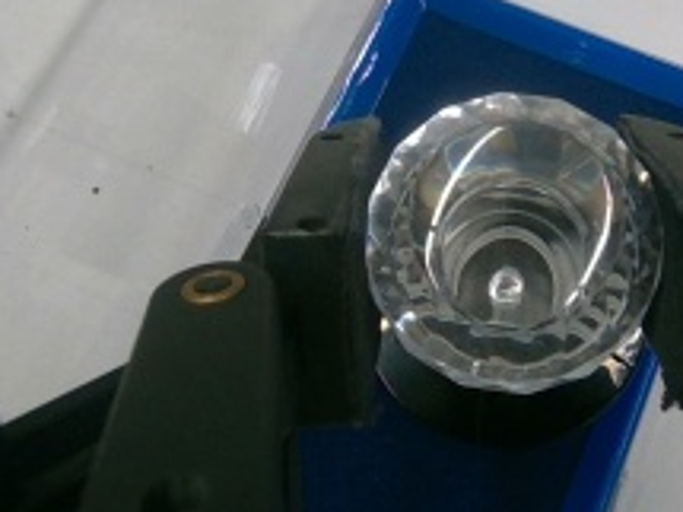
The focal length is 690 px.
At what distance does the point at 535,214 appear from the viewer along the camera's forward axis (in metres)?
0.093

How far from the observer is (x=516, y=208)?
93mm

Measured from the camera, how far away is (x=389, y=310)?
9.1cm

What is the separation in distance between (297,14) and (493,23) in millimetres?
52

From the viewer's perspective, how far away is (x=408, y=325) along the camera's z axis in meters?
0.090

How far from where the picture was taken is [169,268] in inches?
6.46

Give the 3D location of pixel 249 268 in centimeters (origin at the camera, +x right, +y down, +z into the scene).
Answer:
(-1.0, 0.1, 8.4)

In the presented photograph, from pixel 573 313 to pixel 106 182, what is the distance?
122mm

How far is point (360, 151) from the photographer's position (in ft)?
0.341

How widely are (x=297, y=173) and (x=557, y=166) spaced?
0.036 m

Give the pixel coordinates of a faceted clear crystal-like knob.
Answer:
(513, 252)

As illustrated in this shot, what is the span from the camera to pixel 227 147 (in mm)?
168

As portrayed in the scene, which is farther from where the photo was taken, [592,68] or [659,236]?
[592,68]

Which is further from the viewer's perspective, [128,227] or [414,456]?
[128,227]

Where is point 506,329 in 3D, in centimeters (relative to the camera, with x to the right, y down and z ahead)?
(2.2, 0.9, 8.8)

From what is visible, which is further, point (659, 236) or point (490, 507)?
point (490, 507)

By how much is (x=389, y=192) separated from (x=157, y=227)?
0.086 metres

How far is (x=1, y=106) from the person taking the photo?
181 millimetres
